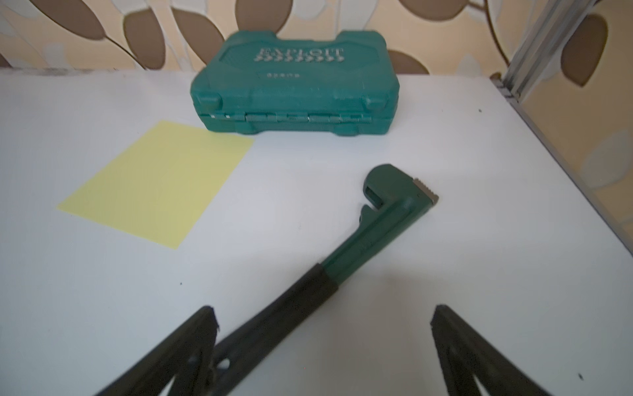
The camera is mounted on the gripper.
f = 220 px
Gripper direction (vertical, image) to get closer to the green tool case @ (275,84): up.
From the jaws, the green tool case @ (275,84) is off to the left as seen in the photo.
